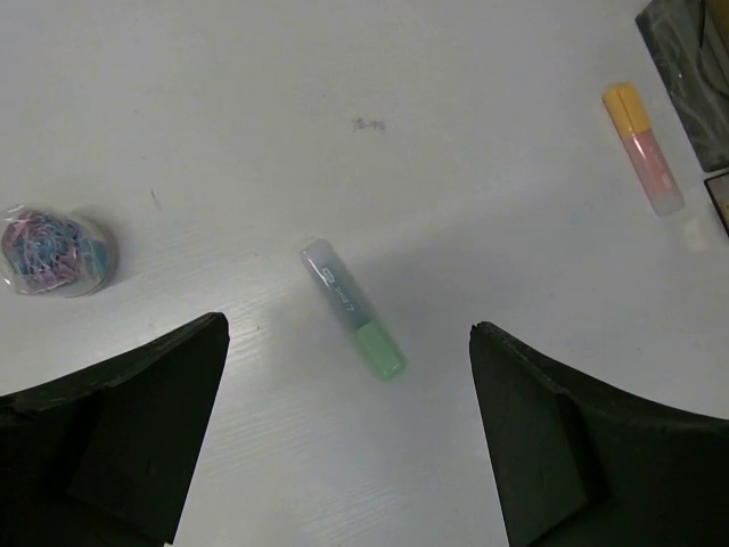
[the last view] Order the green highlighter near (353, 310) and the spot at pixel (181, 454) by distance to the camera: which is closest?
the spot at pixel (181, 454)

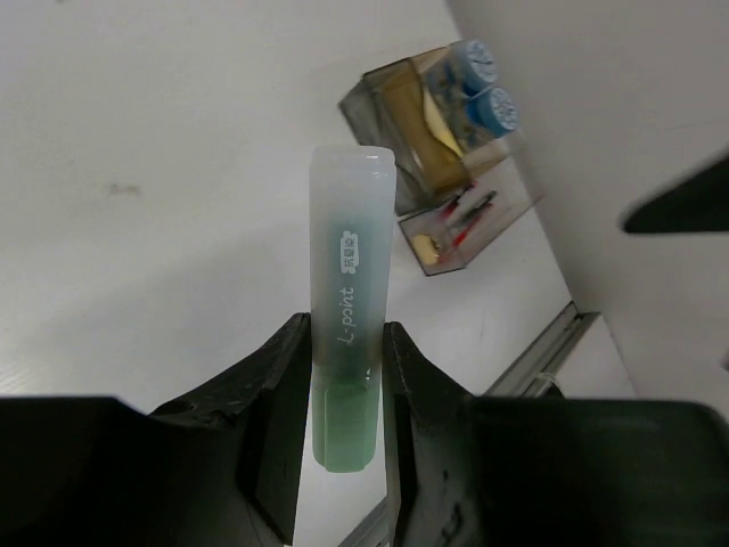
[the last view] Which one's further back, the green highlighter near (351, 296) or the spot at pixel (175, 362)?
the spot at pixel (175, 362)

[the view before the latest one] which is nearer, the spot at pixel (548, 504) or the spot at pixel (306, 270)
the spot at pixel (548, 504)

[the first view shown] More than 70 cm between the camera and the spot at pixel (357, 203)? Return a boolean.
false

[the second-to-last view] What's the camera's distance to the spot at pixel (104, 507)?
8 cm

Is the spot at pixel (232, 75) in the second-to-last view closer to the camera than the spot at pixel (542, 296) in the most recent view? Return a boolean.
true

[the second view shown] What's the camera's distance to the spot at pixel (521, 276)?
67 cm

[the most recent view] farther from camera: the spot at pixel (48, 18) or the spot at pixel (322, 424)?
the spot at pixel (48, 18)

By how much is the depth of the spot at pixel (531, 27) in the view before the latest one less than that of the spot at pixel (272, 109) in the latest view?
9 cm

